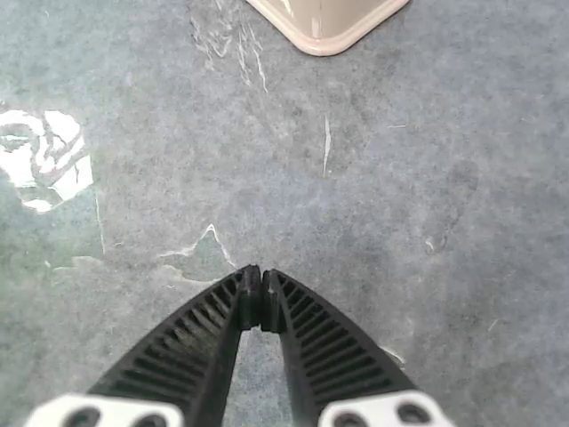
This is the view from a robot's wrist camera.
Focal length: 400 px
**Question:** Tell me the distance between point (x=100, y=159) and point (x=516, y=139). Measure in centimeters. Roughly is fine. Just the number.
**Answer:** 18

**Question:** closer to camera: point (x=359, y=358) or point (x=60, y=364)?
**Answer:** point (x=359, y=358)

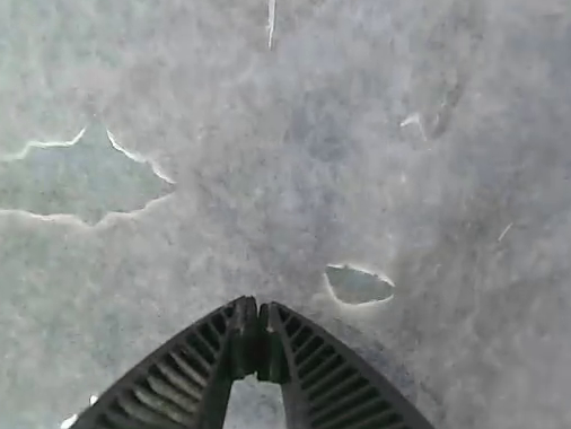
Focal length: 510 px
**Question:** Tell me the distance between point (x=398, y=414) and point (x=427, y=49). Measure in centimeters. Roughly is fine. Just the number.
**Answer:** 10

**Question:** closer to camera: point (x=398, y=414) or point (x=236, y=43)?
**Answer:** point (x=398, y=414)

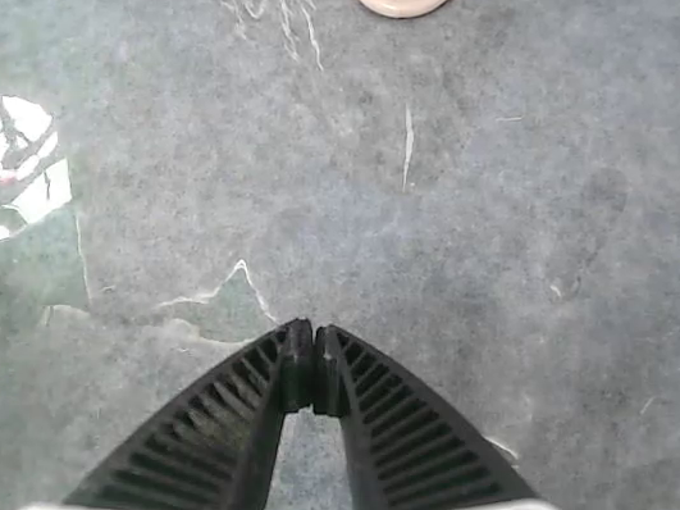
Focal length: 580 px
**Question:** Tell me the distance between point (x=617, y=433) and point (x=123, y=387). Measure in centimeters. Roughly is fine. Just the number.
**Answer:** 13

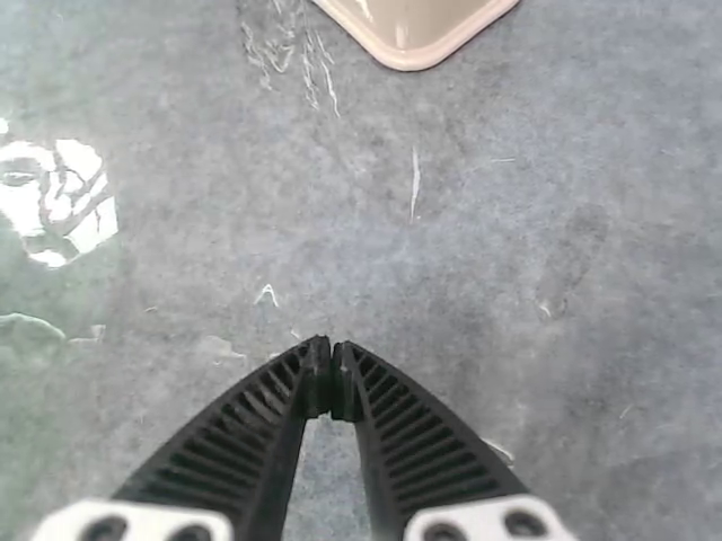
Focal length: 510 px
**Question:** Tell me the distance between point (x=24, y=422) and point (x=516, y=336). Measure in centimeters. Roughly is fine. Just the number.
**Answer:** 16

